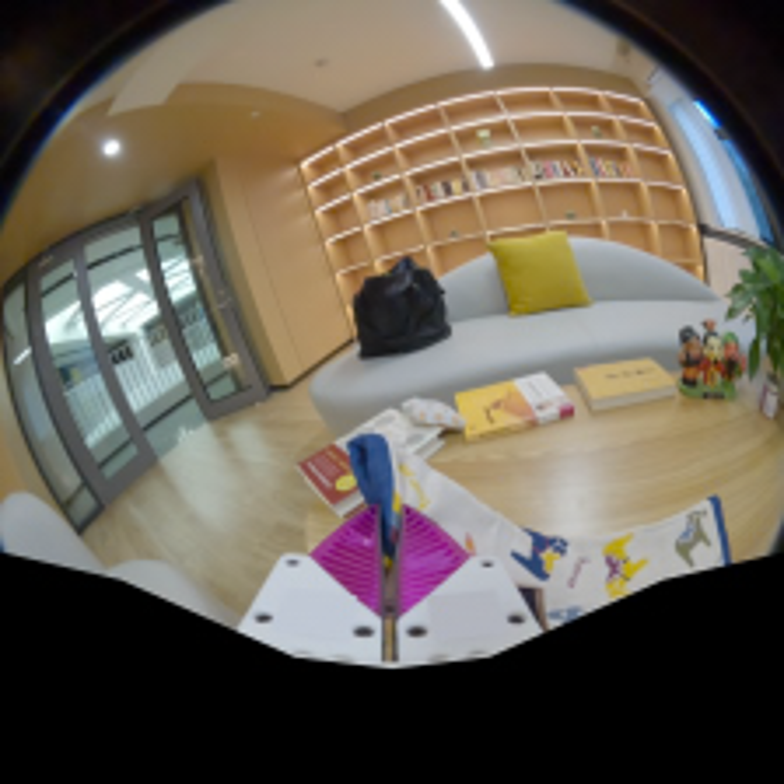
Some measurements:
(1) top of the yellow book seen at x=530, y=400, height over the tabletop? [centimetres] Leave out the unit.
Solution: 1.5
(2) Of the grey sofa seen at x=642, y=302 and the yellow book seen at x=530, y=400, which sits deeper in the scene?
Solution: grey sofa
